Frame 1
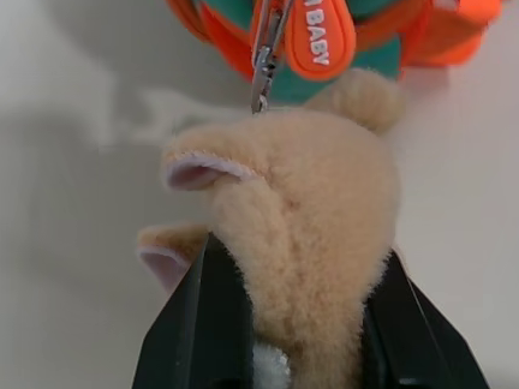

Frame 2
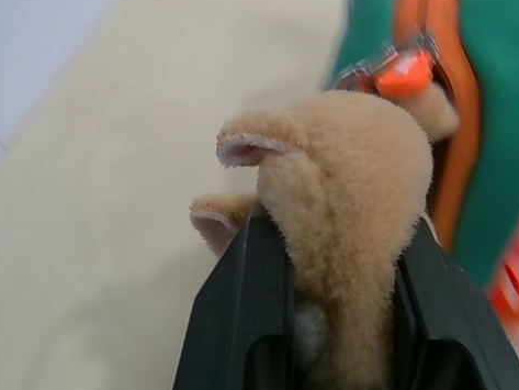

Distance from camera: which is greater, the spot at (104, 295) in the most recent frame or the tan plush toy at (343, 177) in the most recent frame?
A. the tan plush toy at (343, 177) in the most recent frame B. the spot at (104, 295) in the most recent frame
B.
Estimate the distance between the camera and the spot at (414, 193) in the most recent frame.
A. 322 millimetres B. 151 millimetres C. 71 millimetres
C.
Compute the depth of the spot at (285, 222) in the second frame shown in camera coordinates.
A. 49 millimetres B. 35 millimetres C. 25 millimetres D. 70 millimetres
D.
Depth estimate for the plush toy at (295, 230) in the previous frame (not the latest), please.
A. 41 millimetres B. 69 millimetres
B.
